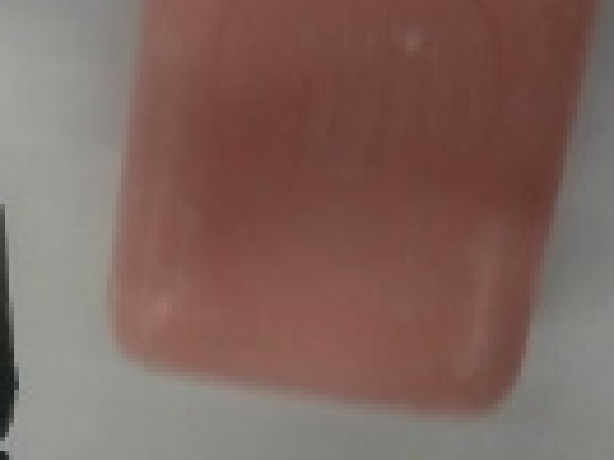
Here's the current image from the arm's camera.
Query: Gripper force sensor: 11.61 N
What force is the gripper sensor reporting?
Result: 11.61 N
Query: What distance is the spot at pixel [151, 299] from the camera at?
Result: 12.4 centimetres.
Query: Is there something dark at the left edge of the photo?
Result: Yes, there is.
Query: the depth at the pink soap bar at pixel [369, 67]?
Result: 11.4 centimetres.
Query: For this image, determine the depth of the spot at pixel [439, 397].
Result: 12.6 centimetres.
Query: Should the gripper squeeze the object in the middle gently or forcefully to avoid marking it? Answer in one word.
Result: Gently
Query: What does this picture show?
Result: A blurry close-up of a reddish-pink object with rounded corners against a plain grey surface, with a bit of something dark at the left edge.
